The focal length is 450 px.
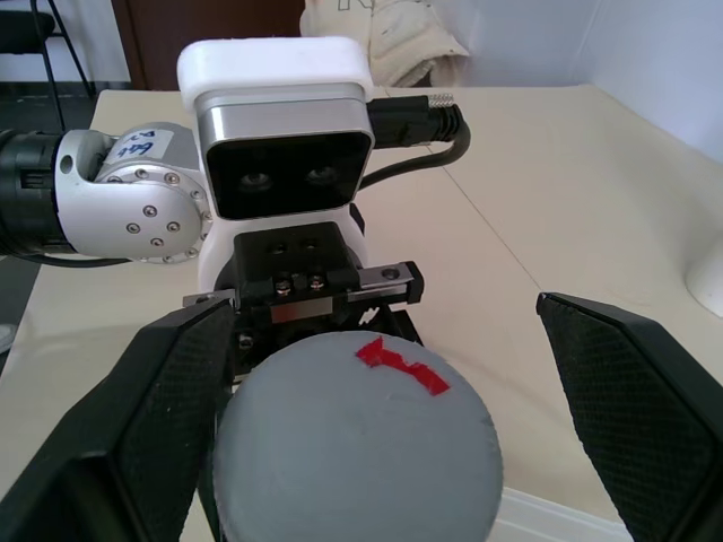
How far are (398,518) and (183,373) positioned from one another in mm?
41

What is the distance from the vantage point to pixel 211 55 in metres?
0.098

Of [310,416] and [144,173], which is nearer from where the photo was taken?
[310,416]

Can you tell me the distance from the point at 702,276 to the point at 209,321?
0.447 m

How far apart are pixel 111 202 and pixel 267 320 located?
10.1cm

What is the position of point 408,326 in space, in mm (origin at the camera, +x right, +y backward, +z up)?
(17, -148, -19)

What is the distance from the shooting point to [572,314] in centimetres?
8.8

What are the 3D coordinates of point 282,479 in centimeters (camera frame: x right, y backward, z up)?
(-1.1, -6.9, -3.3)

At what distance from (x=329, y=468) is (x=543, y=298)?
61 mm

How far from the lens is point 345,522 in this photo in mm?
65

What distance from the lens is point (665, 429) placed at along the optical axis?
0.063 meters

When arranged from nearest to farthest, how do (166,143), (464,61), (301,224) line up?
(301,224) → (166,143) → (464,61)

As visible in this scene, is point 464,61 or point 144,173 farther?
point 464,61

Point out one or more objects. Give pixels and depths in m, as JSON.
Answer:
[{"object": "grey lid", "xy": [356, 452], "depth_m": 0.073}]

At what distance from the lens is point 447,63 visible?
1.063 m

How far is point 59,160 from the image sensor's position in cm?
18.3

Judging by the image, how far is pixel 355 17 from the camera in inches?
41.81

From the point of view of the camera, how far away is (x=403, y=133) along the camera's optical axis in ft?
0.450
